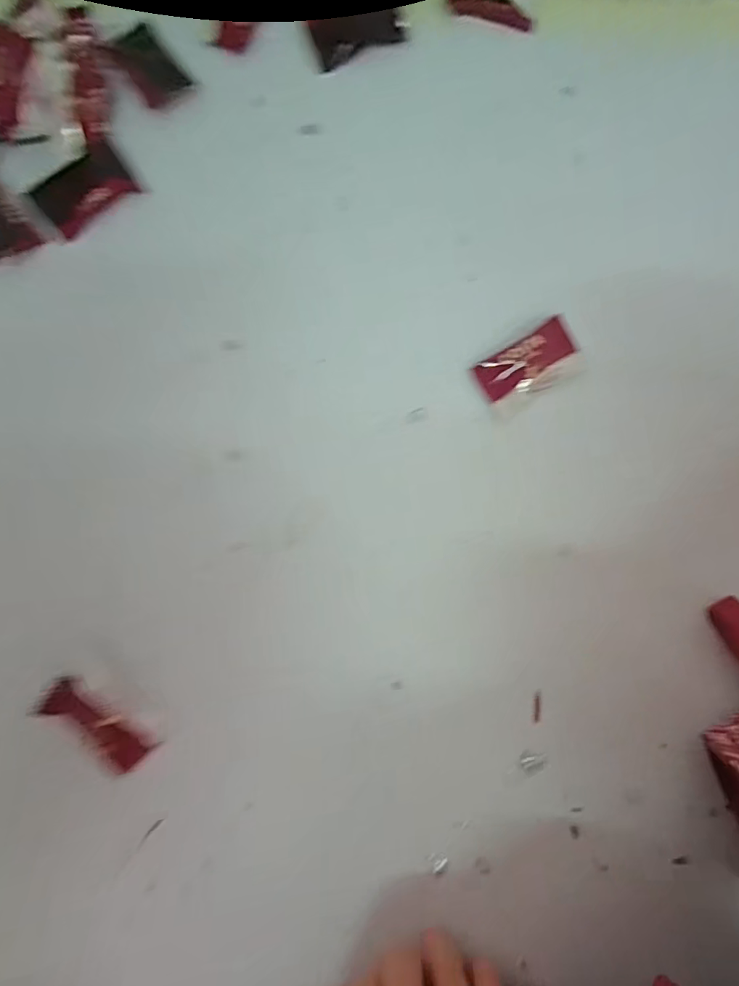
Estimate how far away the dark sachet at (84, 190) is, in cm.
31.3
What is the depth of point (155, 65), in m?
0.327
